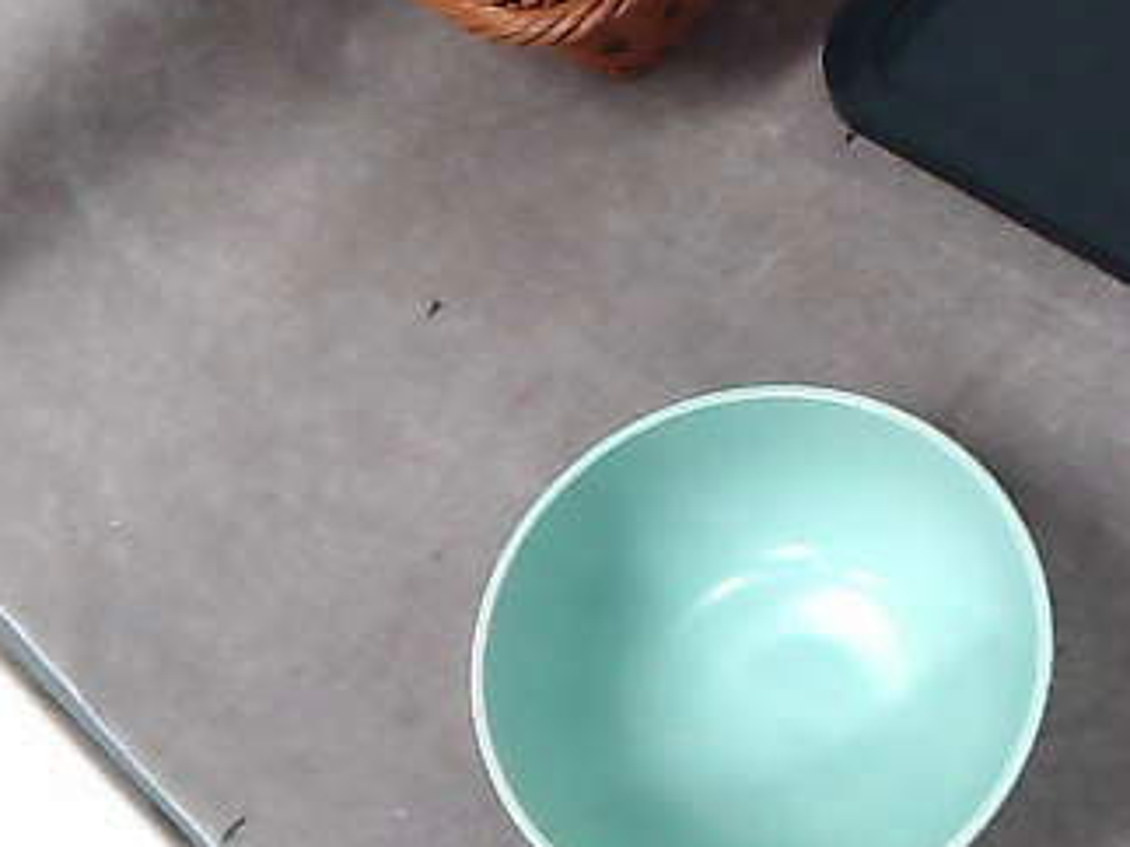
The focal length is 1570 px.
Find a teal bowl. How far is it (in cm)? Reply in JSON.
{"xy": [764, 663], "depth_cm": 37.4}
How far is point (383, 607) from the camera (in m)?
0.43
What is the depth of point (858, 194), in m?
0.41
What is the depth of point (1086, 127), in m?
0.39
